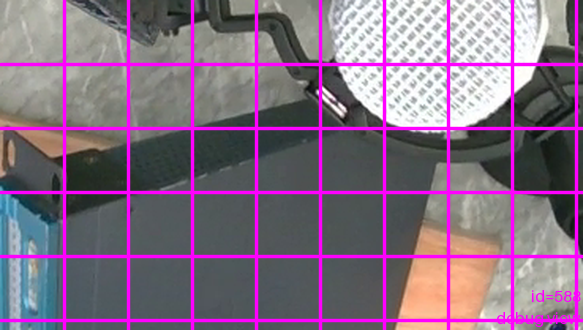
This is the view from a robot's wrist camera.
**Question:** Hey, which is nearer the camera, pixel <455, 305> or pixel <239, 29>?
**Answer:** Should be pixel <239, 29>.

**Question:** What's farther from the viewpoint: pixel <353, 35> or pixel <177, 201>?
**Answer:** Pixel <177, 201> is farther.

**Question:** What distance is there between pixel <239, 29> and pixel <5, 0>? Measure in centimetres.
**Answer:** Around 39.7 cm, point to point.

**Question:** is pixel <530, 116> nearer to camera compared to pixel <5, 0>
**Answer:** Yes

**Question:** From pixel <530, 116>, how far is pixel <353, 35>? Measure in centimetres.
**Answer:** Roughly 7.8 cm in a straight line.

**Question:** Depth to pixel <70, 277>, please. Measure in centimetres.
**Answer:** Estimated at 26.5 cm.

